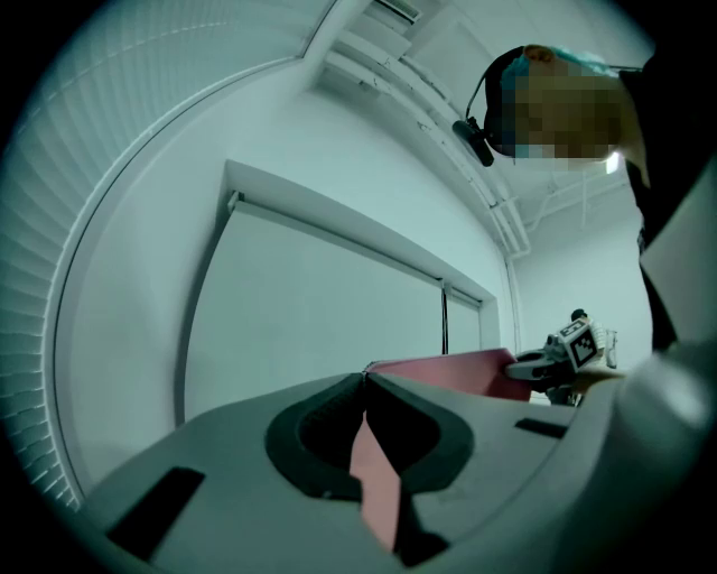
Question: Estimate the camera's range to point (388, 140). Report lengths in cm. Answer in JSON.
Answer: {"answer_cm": 103.5}

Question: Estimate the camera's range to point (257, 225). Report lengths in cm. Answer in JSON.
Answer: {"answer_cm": 57.3}

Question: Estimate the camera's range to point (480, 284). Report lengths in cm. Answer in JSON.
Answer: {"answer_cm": 125.3}

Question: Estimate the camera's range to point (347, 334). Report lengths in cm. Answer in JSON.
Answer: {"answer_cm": 68.6}

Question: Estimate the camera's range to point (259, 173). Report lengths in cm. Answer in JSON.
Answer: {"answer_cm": 47.2}

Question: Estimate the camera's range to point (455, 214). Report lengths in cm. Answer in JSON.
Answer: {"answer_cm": 132.6}

